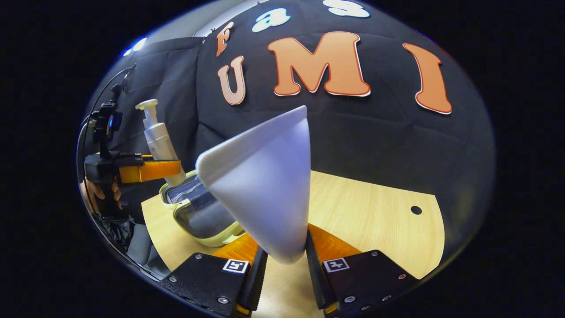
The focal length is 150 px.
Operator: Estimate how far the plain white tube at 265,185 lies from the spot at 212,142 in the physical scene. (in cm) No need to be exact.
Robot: 101 cm
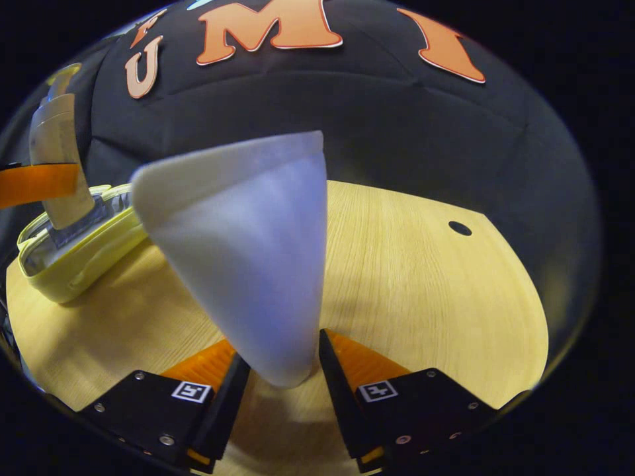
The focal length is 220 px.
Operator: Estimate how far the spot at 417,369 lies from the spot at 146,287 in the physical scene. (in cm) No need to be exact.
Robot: 29 cm
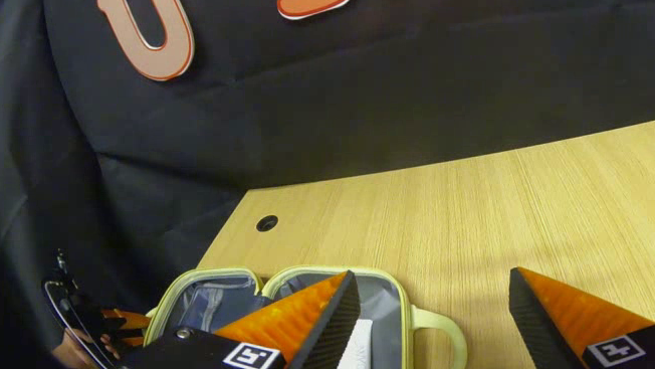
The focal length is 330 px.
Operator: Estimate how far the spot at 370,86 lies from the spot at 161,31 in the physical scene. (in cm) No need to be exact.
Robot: 40 cm
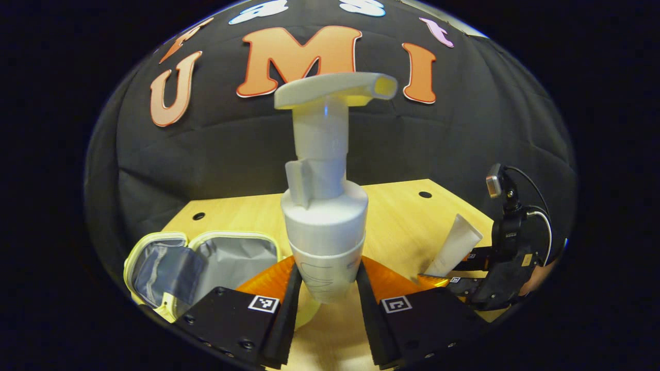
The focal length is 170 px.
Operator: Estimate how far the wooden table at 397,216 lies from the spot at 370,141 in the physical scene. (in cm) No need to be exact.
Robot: 32 cm
